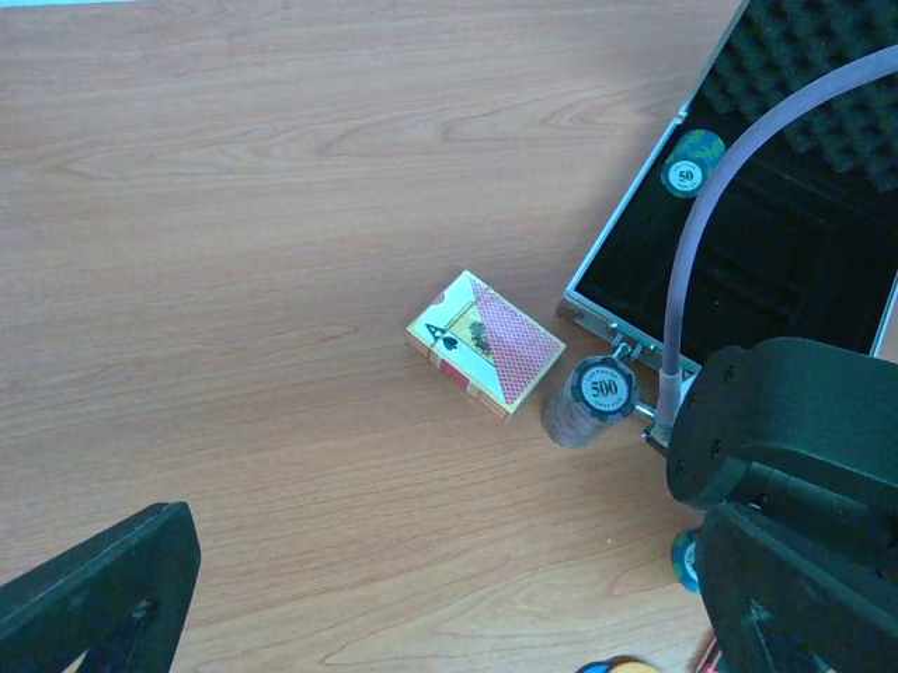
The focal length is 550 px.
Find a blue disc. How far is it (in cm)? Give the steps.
Location: (684, 546)
Edges: (683, 534), (686, 588)
Apparent span = √((686 - 683)² + (588 - 534)²) = 54 px
Real span ≈ 3.1 cm
Distance from the camera = focal length · real span / apparent span = 550 · 3.1 / 54 = 31.6 cm
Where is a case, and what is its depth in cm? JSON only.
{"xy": [796, 260], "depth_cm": 41.9}
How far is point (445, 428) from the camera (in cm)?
36.6
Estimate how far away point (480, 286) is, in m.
0.387
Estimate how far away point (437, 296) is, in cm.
38.2
